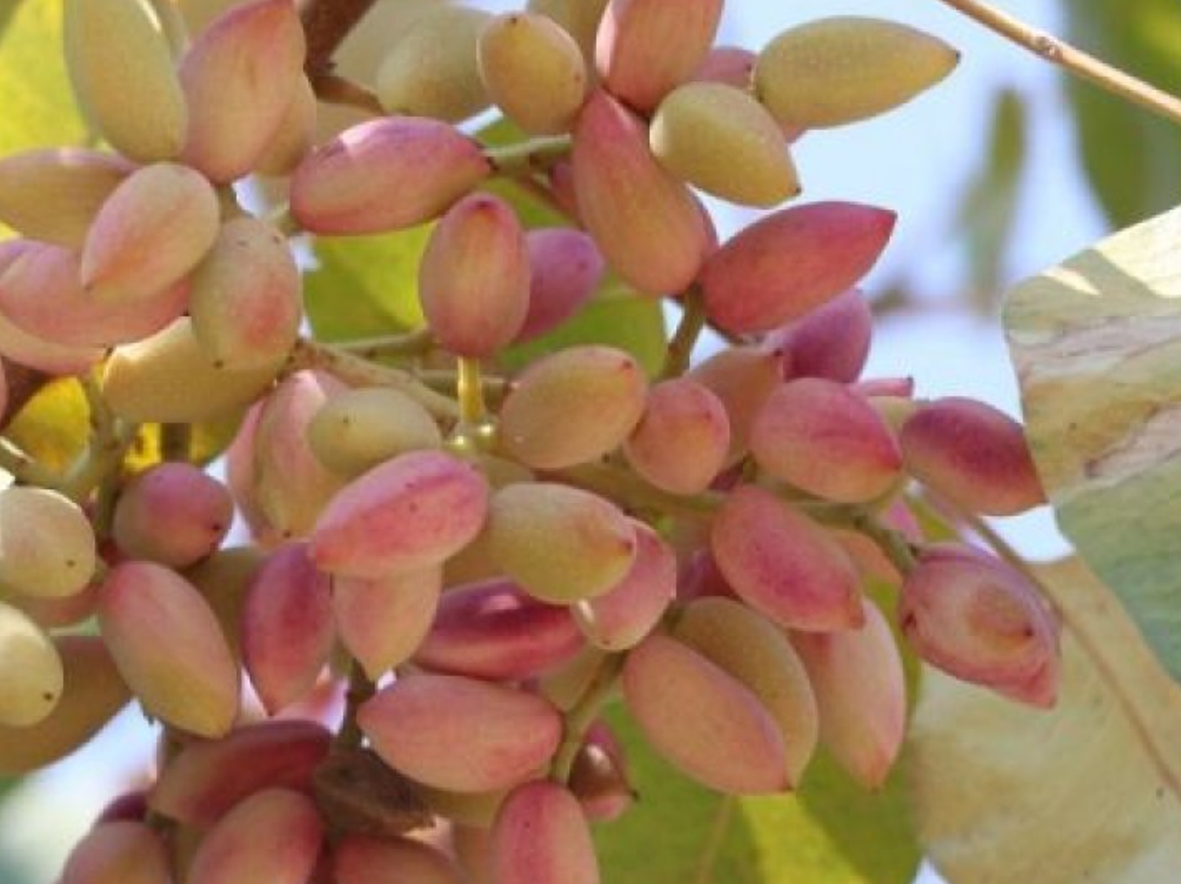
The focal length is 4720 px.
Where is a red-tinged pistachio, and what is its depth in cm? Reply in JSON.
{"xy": [385, 177], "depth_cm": 46.2}
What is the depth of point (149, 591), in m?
0.461
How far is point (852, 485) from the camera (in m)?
0.460
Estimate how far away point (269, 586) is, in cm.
46.4
